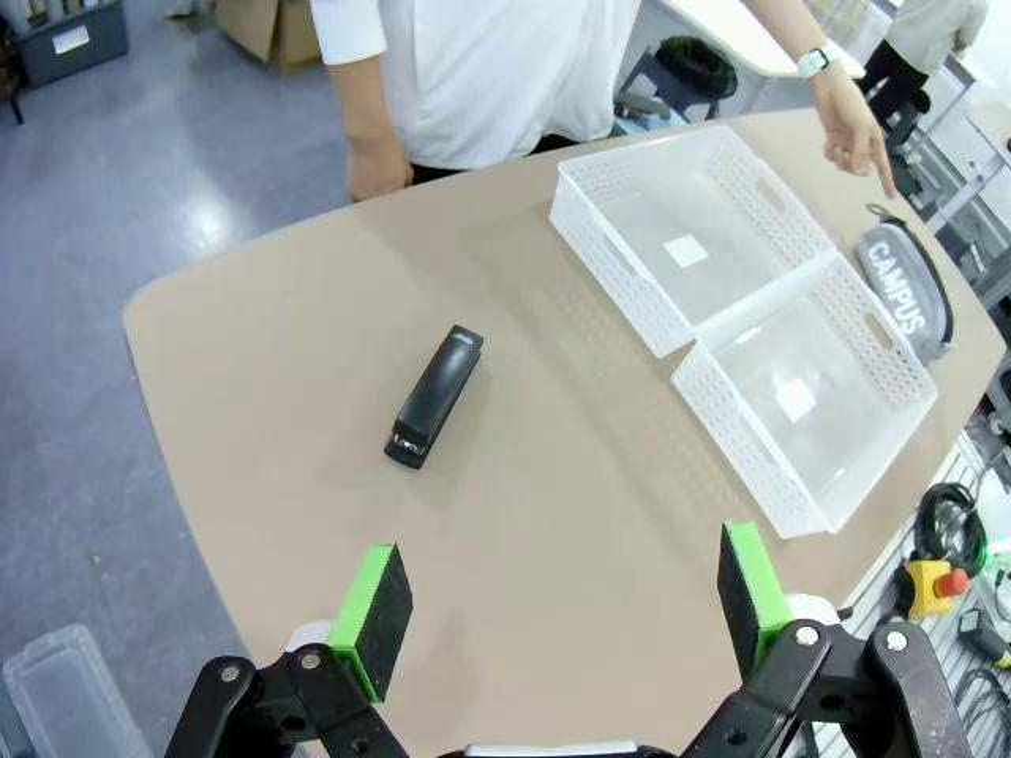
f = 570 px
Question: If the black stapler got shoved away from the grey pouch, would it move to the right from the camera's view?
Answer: no

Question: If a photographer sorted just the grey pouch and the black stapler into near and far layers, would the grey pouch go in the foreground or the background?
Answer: the background

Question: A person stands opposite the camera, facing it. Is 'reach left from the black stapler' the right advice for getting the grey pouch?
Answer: yes

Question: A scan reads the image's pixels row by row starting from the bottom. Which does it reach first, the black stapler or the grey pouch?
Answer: the black stapler

